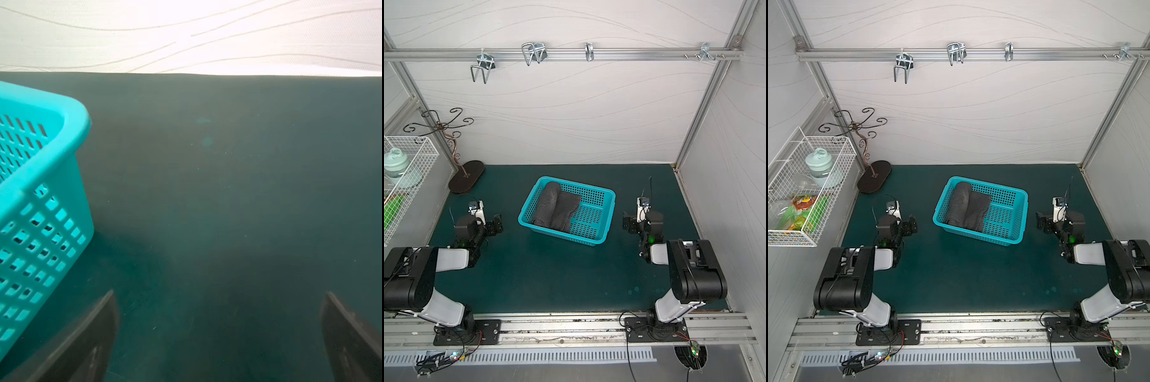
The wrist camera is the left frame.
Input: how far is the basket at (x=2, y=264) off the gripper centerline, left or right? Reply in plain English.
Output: Centering the tool tip on the basket at (x=2, y=264) calls for a sideways translation of 11.8 cm to the left.
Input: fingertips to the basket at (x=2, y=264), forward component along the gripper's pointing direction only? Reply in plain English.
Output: Depth-wise, along the approach, the basket at (x=2, y=264) lies in front of the fingers by 2.7 cm.
